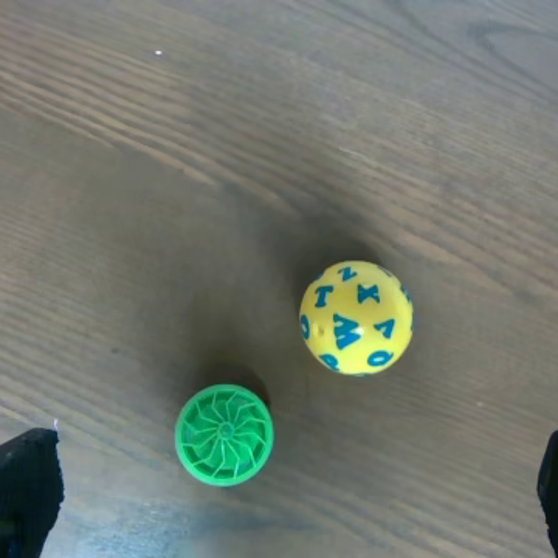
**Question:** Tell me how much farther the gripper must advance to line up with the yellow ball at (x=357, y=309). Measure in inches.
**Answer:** About 6.2 in

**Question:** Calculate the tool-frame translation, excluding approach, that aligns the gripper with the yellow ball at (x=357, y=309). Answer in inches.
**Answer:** Right 1.3 in, down 2.2 in

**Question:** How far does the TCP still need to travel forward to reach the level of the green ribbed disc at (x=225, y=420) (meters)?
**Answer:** About 0.134 m

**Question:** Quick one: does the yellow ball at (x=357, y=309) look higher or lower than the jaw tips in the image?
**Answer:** Higher

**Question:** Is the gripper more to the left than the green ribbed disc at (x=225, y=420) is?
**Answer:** No

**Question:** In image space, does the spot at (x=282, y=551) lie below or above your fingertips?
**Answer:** Below

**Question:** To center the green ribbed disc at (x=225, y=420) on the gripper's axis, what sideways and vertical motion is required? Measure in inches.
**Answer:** Left 1.4 in, down 4.4 in

